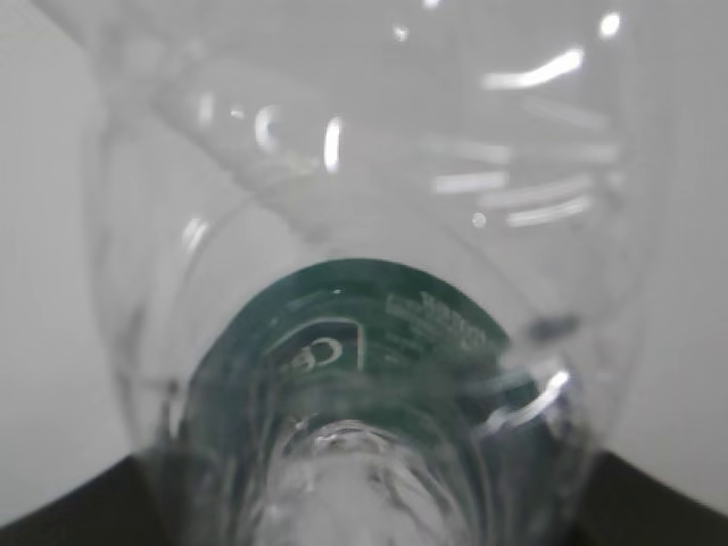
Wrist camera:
Question: Verify: the spot at (10, 344) has smaller depth from the camera than the spot at (524, 473).
Answer: nope

Question: how far away is the spot at (8, 59) from the camera in this shot
Round it.
Answer: 38 cm

Question: Now determine: the spot at (31, 105) or the spot at (555, 528), which is farther from the camera?
Answer: the spot at (31, 105)

Question: How far do you reckon the spot at (10, 344) is from the spot at (8, 59)? Round it.
Answer: 22 cm

